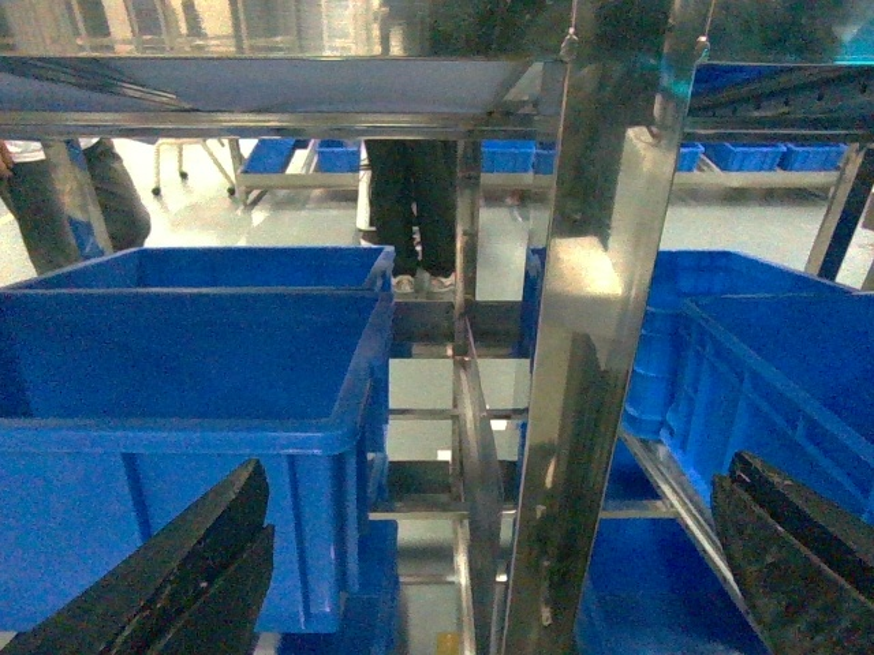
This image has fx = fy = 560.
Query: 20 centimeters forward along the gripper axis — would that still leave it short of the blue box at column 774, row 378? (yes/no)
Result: Yes
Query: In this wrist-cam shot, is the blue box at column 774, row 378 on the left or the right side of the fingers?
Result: right
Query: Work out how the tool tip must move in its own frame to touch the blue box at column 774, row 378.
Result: Right by 23.1 centimeters / down by 16.1 centimeters / forward by 26.0 centimeters
